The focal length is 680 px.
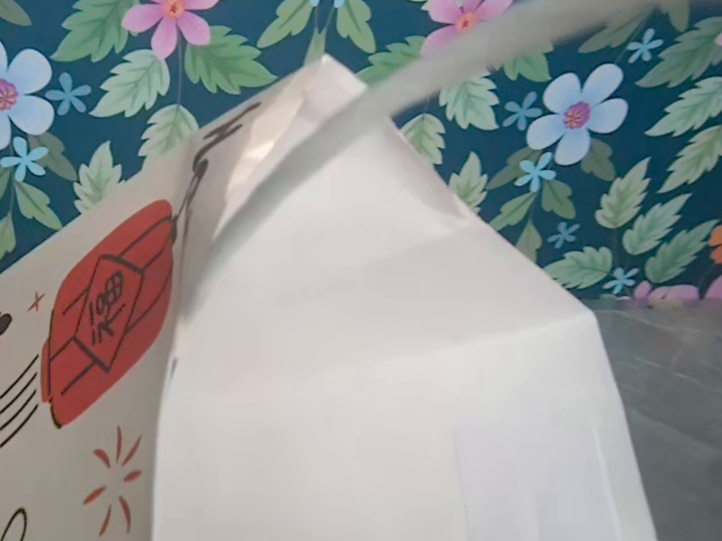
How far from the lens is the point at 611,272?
0.801 meters

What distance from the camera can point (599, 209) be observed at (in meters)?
0.748

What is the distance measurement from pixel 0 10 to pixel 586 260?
608 mm

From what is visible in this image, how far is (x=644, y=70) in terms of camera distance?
672mm

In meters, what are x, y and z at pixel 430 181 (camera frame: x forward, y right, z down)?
(0.170, 0.014, -0.020)

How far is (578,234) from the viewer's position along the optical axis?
0.757 metres

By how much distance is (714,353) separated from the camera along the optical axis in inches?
30.17

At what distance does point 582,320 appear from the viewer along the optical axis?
0.238m

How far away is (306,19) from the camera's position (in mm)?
530

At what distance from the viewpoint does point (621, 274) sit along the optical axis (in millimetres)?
808

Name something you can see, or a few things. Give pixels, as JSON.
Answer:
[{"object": "paper bag", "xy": [327, 459]}]

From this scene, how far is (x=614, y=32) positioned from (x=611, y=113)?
0.242 feet

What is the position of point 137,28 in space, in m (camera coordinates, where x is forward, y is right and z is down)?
(0.482, -0.169, -0.172)
